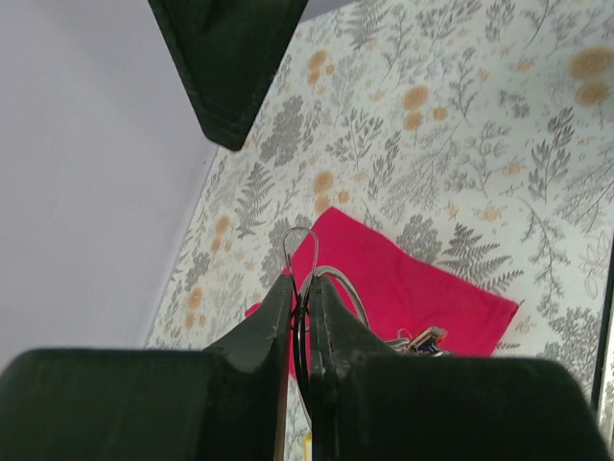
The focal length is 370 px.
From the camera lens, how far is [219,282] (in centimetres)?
66.6

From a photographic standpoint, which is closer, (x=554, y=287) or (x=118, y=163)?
(x=554, y=287)

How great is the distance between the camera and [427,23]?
56.6 centimetres

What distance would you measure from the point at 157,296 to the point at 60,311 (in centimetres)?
17.6

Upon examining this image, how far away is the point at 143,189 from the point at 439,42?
0.59m

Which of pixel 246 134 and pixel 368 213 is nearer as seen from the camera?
pixel 246 134

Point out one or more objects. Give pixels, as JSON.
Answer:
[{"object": "keyring", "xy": [300, 230]}]

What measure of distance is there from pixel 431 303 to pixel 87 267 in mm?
608

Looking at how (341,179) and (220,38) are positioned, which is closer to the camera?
(220,38)

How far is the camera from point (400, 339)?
398 millimetres

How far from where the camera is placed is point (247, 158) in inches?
29.28

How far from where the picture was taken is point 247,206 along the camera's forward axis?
688 mm

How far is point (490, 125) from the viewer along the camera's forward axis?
447mm

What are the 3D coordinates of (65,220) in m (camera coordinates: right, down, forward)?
(-0.426, -0.027, 0.646)

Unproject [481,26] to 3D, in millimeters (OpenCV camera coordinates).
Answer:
(235, -286, 504)

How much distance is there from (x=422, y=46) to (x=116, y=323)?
73.6cm

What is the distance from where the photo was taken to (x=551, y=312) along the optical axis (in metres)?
0.35

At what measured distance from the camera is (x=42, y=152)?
611mm
